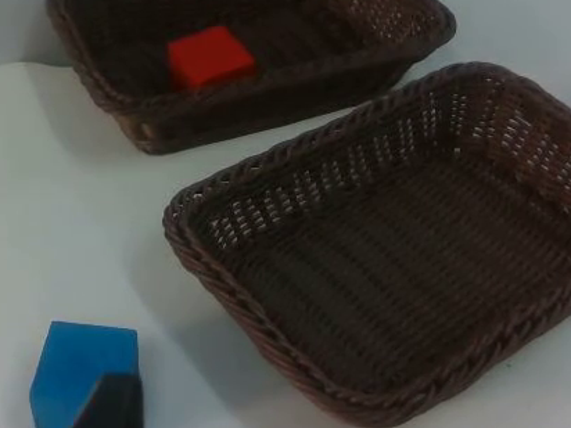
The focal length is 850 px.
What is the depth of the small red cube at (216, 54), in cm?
63.5
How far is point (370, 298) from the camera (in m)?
0.529
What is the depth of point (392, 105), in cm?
59.2
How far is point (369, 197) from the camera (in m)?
0.596
